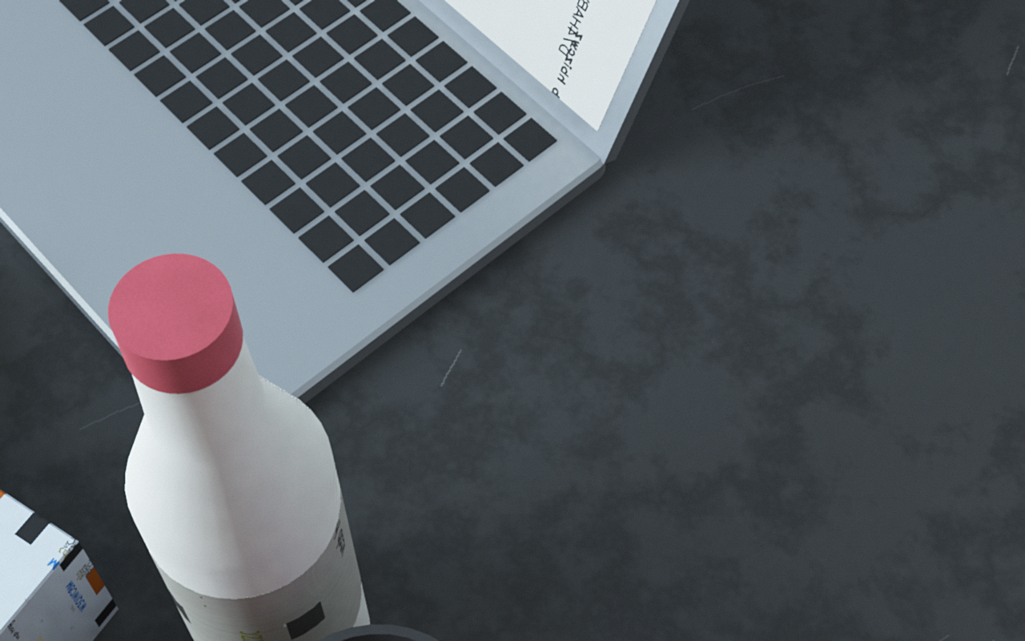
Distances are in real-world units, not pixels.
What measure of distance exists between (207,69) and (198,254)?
9.5 cm

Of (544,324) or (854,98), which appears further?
(854,98)

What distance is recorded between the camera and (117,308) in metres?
0.40

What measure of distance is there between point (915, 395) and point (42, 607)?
0.34 m

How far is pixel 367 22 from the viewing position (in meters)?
0.72

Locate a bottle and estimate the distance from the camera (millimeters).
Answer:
(229, 469), 437 millimeters

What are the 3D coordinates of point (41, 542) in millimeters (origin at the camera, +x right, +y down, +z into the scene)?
(-156, 74, 544)

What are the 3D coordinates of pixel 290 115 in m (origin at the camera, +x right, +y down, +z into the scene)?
(-0.095, -0.087, 0.699)

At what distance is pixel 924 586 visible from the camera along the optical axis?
23.72 inches

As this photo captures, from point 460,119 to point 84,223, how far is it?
0.16m

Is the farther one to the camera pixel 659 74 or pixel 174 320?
pixel 659 74

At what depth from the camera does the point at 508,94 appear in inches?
27.72

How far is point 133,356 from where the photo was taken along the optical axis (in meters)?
0.39

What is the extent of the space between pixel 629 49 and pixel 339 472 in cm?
20.4

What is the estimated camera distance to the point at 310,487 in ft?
1.52

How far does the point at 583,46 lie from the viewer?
67.4 centimetres

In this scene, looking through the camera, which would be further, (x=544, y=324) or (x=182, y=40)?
(x=182, y=40)

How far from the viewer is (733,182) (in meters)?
0.69
